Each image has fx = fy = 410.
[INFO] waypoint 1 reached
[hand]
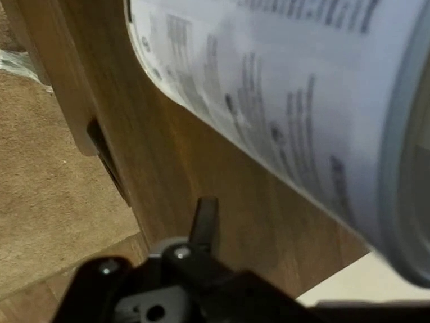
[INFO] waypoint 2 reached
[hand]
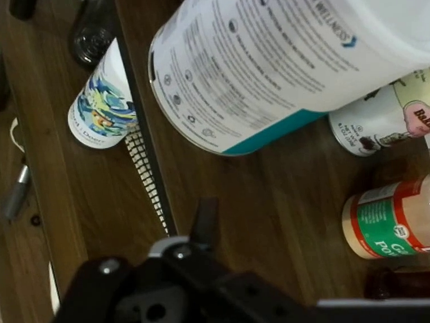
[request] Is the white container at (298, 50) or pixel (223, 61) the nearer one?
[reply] the white container at (298, 50)
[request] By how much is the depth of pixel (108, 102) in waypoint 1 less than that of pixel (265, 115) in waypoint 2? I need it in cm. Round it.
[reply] 3 centimetres
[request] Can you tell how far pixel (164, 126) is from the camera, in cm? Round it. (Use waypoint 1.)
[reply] approx. 20 centimetres
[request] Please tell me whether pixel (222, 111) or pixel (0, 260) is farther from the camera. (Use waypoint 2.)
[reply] pixel (0, 260)
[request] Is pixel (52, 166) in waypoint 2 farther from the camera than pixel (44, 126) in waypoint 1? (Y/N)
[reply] N
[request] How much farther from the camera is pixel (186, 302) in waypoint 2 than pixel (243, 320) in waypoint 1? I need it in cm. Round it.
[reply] 3 centimetres
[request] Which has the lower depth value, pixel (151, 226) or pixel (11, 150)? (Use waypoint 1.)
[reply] pixel (151, 226)
